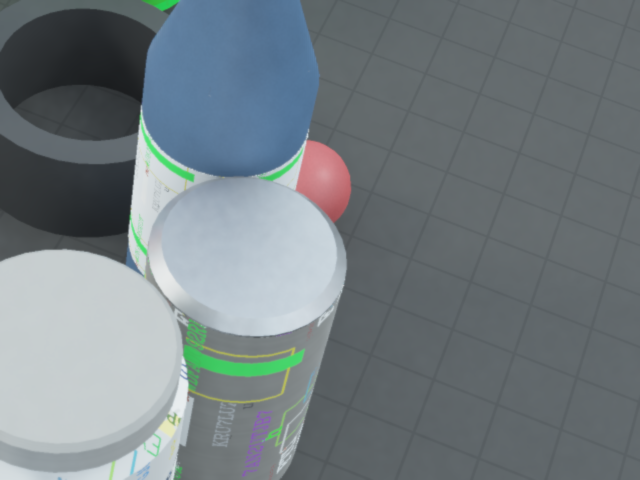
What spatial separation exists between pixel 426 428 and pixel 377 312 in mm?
58

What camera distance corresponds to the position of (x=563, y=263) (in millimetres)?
678

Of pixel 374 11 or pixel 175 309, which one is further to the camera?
pixel 374 11

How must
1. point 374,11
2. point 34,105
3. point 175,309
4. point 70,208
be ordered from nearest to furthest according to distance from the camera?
point 175,309
point 70,208
point 34,105
point 374,11

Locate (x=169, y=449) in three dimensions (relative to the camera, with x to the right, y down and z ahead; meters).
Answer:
(-0.045, 0.063, 0.458)

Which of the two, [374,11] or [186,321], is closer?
[186,321]

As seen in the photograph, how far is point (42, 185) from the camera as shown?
0.621 metres

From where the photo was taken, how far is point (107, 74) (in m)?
0.692

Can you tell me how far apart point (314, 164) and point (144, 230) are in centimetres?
9.7

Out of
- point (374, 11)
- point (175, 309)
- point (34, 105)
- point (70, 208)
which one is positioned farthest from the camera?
point (374, 11)

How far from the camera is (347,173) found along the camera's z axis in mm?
650

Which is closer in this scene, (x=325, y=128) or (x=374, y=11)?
(x=325, y=128)

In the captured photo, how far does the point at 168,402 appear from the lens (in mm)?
442

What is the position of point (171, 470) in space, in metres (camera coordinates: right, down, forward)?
(-0.047, 0.072, 0.479)

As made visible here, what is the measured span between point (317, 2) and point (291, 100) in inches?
10.03

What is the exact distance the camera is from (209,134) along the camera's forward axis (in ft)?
1.675

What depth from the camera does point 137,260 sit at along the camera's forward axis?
58.8 centimetres

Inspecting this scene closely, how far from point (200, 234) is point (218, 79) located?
0.051 meters

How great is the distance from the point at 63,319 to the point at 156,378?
33 millimetres

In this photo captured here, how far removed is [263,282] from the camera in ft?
1.617

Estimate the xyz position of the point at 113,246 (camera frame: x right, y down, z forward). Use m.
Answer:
(-0.087, 0.003, 0.645)

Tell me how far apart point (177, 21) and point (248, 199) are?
6.4 cm

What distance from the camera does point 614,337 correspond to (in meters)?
0.657
